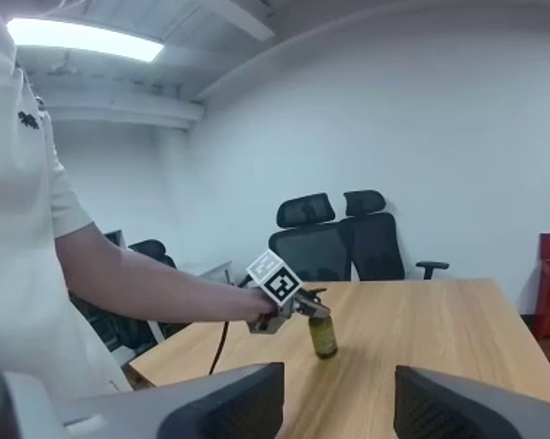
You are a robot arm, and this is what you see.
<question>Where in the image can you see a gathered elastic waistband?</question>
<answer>The camera can't see the gathered elastic waistband from here.</answer>
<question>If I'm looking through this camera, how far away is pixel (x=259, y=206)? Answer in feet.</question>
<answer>The camera depth at pixel (x=259, y=206) is 5.9 ft.</answer>
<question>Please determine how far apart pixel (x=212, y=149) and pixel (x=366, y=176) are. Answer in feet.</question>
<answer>The straight-line distance between pixel (x=212, y=149) and pixel (x=366, y=176) is 4.3 ft.</answer>
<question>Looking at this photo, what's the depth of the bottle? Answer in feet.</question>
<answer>The distance between the camera and the bottle comes out to 1.3 ft.</answer>
